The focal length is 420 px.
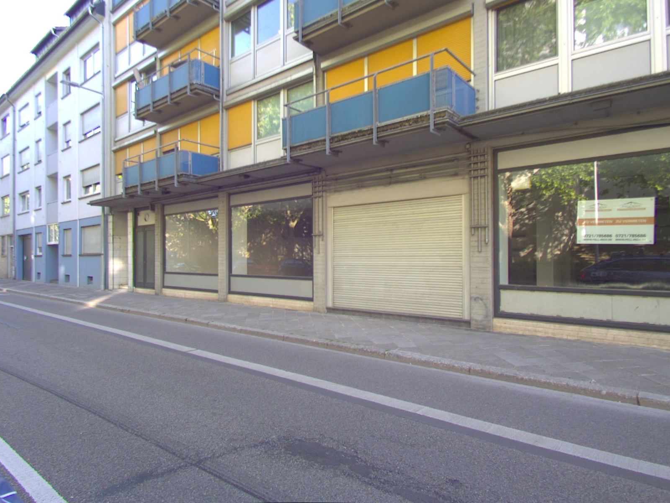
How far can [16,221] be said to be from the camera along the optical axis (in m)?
27.2

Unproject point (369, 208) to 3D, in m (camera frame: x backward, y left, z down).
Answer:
(-9.77, -0.80, -0.98)

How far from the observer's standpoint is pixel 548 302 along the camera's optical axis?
7.53m

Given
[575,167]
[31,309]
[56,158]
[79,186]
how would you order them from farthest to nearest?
[56,158] > [79,186] > [31,309] > [575,167]

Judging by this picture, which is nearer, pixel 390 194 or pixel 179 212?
pixel 390 194

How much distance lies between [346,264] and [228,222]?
4.66 meters

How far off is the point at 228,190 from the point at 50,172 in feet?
55.7

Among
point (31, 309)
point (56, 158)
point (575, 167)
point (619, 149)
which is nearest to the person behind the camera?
point (619, 149)

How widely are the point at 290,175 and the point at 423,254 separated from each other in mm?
4304

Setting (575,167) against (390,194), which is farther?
(390,194)

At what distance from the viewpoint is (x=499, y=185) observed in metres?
8.03

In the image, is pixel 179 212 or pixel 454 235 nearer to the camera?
pixel 454 235

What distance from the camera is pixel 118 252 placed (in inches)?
707

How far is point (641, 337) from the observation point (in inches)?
266

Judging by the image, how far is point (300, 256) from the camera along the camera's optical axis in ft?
70.6

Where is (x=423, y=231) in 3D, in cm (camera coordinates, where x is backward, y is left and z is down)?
(-896, -187, -41)

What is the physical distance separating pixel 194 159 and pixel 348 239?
18.3ft

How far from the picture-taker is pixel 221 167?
12.9 metres

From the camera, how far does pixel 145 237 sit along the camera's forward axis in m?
16.2

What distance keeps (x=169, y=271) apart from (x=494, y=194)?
12116 mm

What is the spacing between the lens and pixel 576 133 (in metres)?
7.33

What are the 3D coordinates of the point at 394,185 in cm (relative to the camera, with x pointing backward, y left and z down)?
(-934, -131, -140)

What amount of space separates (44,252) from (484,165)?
25.3m
